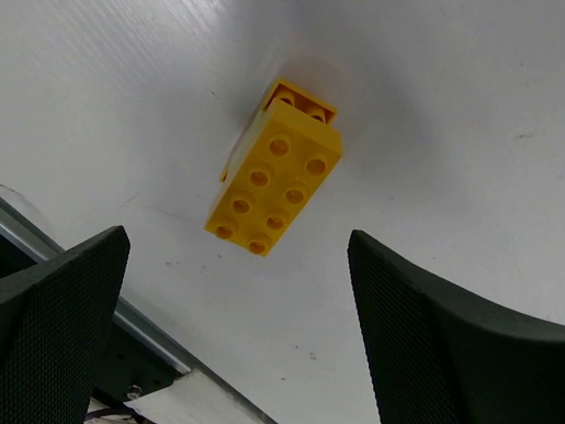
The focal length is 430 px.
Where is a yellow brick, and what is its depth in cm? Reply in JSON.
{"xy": [275, 182], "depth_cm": 17.2}
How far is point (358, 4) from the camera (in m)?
0.185
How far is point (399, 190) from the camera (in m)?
0.235
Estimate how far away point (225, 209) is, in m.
0.183
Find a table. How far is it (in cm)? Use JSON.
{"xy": [452, 49], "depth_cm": 19.1}
